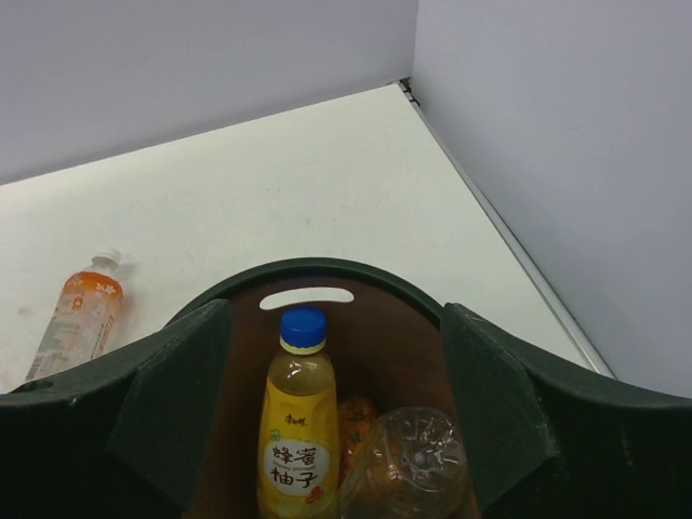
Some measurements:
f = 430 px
Suppose the image is a map with north at the bottom. Is the blue cap at (x=304, y=324) north of the yellow-labelled bottle at (x=298, y=427)?
No.
With image rows numbered from the top starting at zero, is the row number of the blue cap at (x=304, y=324) larger than that of the yellow-labelled bottle at (x=298, y=427)?
No.
